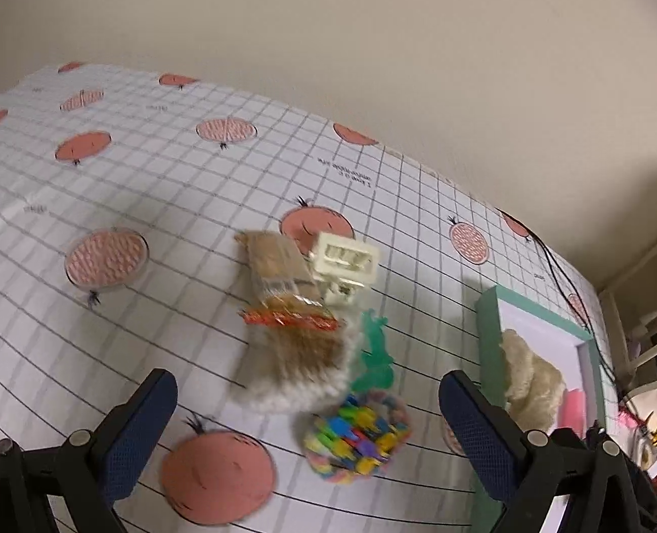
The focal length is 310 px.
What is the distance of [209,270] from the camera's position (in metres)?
0.22

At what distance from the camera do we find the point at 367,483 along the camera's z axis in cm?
16.9

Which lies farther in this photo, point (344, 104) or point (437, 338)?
point (344, 104)

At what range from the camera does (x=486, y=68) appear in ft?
1.09

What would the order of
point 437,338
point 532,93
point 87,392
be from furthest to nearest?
1. point 532,93
2. point 437,338
3. point 87,392

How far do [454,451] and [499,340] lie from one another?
0.338ft

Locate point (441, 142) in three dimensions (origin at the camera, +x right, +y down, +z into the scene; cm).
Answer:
(17.4, -18.9, 42.6)

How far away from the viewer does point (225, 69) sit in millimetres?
404

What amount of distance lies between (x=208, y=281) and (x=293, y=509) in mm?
169

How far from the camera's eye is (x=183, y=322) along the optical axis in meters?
0.19

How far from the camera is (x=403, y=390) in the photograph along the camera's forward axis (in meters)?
0.22

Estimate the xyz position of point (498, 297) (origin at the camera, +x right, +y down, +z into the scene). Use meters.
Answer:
(0.178, 0.030, 0.289)

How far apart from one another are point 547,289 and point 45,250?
1.946 ft

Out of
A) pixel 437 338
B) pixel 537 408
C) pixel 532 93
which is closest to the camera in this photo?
pixel 537 408

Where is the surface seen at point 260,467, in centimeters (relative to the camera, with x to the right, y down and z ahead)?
(-4.0, 12.1, 15.6)

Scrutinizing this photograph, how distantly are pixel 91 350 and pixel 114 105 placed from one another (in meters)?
0.34

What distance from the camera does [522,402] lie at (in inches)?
7.83

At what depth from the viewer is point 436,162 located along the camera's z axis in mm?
446

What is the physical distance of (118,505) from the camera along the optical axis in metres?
0.11

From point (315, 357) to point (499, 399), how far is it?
0.536ft

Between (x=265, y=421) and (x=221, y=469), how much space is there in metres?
0.04

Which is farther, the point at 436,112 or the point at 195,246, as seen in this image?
the point at 436,112
